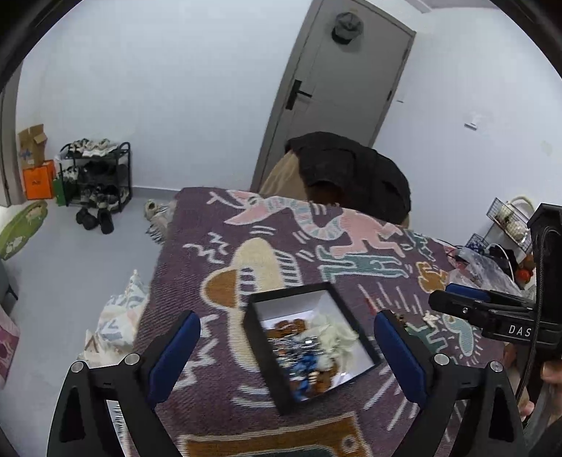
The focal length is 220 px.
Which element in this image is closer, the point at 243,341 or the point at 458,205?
the point at 243,341

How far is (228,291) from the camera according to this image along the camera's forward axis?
27.6 cm

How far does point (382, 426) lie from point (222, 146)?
1.724 meters

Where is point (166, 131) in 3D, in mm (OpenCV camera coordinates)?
(-841, -728, 1386)

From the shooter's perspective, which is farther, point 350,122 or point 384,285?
point 350,122

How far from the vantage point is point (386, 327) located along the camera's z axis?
92 mm

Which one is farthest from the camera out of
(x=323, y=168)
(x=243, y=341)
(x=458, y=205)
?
(x=458, y=205)

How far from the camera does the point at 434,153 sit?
3.595 ft

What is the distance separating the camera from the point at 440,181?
1.054m

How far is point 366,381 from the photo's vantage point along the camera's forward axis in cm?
21.1

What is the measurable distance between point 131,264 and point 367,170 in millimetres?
1300

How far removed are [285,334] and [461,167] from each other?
1.280 metres

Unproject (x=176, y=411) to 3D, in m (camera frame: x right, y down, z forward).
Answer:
(-0.096, 0.160, 0.133)

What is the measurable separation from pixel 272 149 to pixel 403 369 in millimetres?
1706

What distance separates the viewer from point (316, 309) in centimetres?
26.8

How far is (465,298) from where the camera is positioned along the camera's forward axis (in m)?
0.134

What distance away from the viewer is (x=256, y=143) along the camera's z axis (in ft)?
5.238

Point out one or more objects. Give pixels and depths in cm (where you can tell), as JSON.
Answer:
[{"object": "black jacket", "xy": [356, 169], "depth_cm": 70.4}, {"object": "patterned cloth", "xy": [225, 249], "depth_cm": 33.9}, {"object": "wire basket", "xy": [509, 217]}, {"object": "shoe rack", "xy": [96, 173]}]
